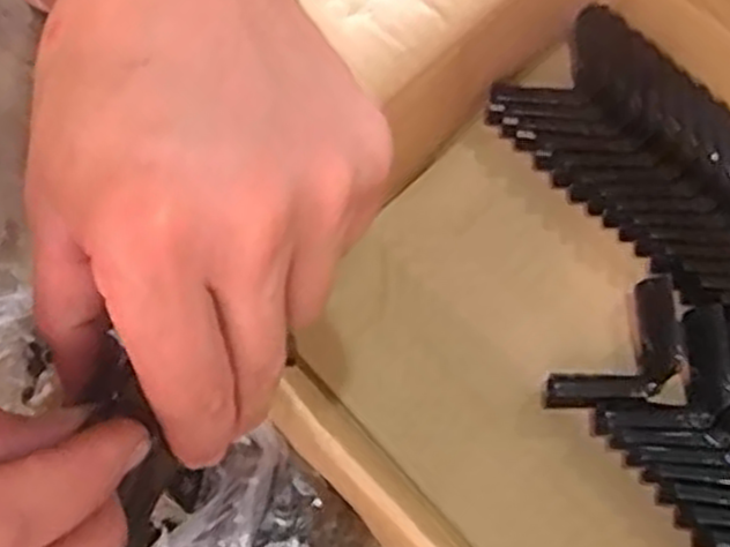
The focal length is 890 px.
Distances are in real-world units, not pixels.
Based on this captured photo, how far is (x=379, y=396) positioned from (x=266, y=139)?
290mm

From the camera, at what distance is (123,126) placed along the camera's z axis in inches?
8.12

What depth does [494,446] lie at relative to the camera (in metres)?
0.48

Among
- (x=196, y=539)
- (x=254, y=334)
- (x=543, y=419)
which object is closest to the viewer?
(x=254, y=334)

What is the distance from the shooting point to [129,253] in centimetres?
20.2

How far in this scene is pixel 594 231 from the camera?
0.51 metres

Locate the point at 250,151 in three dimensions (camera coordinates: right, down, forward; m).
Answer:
(-0.027, -0.029, 0.209)

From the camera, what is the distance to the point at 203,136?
0.676 ft

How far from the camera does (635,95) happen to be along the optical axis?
488mm

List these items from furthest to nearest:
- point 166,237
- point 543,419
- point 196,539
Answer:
point 543,419
point 196,539
point 166,237

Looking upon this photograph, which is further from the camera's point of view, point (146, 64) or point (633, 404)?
point (633, 404)

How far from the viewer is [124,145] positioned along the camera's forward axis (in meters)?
0.20

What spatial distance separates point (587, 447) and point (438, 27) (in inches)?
9.24

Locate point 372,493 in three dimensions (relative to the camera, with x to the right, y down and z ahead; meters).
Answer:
(0.003, 0.087, 0.351)

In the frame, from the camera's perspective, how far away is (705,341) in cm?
46.3

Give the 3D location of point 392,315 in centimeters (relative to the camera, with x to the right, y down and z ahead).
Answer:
(1.5, 2.3, 49.1)

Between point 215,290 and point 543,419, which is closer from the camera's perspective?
point 215,290

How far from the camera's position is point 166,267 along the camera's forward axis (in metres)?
0.20

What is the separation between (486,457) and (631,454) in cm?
7.6

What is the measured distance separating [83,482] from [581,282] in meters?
0.35

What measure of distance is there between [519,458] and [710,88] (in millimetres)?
230

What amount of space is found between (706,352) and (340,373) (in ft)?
0.63

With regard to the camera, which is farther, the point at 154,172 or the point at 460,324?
the point at 460,324
